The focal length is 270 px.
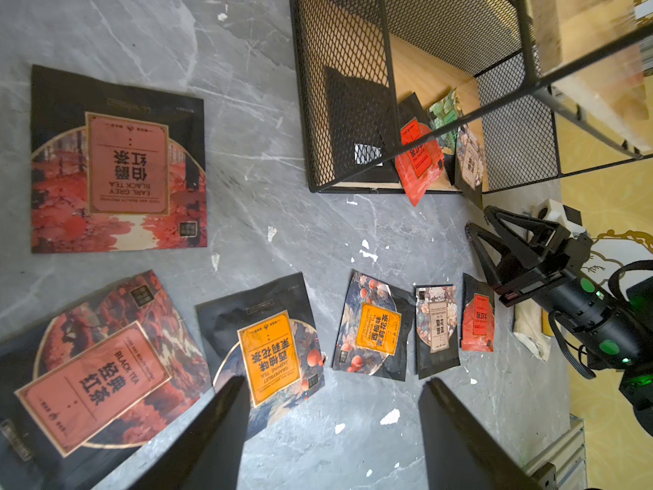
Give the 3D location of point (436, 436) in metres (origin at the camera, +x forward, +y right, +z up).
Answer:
(0.080, 0.032, -0.052)

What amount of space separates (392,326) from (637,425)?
2.217ft

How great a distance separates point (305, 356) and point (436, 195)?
238mm

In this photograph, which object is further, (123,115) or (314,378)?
(314,378)

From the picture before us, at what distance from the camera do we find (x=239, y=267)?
191 mm

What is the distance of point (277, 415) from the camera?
200mm

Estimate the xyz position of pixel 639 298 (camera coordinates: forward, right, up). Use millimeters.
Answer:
(255, 298, -47)

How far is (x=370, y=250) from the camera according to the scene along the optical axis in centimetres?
26.4

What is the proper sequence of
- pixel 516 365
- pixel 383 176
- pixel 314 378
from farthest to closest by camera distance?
pixel 516 365
pixel 383 176
pixel 314 378

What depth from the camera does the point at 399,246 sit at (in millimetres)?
289

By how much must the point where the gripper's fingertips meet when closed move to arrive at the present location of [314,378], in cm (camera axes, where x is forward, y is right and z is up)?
(12.2, -1.1, -5.1)

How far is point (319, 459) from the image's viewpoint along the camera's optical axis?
8.64 inches

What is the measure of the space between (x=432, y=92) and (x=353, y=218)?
191 mm

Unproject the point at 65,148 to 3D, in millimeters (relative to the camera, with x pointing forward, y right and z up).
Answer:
(142, -135, 47)

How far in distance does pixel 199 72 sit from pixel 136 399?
0.191 metres

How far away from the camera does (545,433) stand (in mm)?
485

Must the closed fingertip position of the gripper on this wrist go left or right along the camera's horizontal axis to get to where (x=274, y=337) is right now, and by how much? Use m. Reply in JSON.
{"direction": "left", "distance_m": 0.039}

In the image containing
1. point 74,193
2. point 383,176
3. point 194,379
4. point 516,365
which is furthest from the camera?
point 516,365

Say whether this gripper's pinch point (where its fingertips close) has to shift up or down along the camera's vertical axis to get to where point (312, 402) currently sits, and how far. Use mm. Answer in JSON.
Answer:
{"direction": "down", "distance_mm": 68}

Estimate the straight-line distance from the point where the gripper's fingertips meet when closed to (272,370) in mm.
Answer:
115

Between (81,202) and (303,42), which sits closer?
(81,202)

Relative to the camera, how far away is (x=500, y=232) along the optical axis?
0.300 metres

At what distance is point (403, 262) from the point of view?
29.0cm

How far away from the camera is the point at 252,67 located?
0.204 meters

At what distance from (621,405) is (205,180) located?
86.3 cm

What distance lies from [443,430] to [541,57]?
0.119 metres

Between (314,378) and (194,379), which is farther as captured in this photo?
(314,378)
